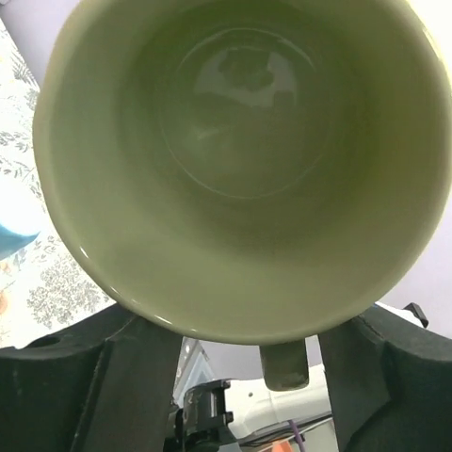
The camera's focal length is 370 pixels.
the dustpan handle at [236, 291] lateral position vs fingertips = No dustpan handle in view.
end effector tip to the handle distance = 0.043 m.
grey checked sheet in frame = N.
